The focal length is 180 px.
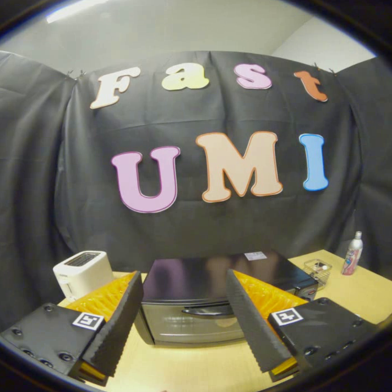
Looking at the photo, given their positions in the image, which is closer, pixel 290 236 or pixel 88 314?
pixel 88 314

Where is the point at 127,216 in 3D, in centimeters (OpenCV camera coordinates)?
(-29.2, 10.0, 72.7)

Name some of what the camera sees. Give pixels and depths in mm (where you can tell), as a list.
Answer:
- white toaster (83, 272): 399 mm
- small wire basket (318, 271)
- toaster oven (209, 297): 255 mm

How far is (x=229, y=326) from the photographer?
0.828 feet

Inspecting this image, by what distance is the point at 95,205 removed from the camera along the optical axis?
0.72 metres

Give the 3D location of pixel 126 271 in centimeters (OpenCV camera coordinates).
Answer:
(-32.6, 40.6, 73.6)

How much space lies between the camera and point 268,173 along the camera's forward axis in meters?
0.71

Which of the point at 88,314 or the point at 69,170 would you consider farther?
the point at 69,170

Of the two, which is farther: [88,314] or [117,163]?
[117,163]

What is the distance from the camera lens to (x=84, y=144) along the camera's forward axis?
721 millimetres

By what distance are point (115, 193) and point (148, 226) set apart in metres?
0.22

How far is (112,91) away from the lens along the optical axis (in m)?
0.72

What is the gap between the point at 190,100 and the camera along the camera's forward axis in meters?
0.71

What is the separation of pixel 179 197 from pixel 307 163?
611 mm

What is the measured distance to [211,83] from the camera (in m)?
0.70

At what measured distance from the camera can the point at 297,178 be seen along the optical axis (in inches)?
28.11

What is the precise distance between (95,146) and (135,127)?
21.8 centimetres

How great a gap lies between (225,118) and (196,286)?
2.347ft
